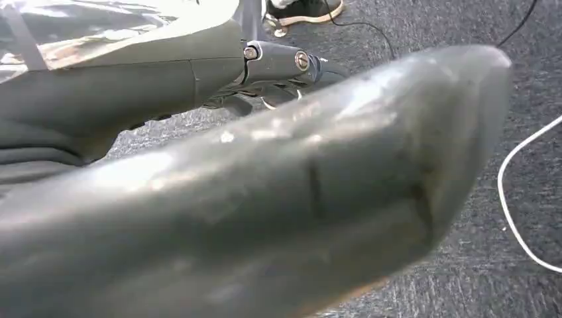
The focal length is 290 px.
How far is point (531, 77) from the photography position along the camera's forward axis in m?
0.604

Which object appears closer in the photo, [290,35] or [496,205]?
[496,205]

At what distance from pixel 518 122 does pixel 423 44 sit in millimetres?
290

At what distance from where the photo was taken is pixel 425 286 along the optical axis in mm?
493

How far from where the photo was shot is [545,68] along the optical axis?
604 mm

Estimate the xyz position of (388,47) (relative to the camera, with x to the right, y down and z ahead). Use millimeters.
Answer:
(282, -297, 748)

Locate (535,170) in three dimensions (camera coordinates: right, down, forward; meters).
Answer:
(0.470, 0.018, 0.525)

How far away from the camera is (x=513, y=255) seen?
0.479 meters

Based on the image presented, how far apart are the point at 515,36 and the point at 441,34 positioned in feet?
0.506

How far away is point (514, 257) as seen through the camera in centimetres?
47.7

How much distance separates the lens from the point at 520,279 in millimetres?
463

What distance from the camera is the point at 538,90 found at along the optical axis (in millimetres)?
587

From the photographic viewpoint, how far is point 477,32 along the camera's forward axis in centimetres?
69.0

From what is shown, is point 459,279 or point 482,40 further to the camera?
point 482,40

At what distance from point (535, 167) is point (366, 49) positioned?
460 mm

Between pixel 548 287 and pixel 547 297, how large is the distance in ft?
0.054

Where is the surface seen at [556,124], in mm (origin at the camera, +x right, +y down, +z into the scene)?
(531, -71, 548)

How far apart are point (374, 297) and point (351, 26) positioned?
69.9 cm

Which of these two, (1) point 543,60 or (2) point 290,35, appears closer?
(1) point 543,60

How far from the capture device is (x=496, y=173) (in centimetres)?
54.1

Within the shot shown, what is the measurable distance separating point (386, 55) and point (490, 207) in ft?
1.423
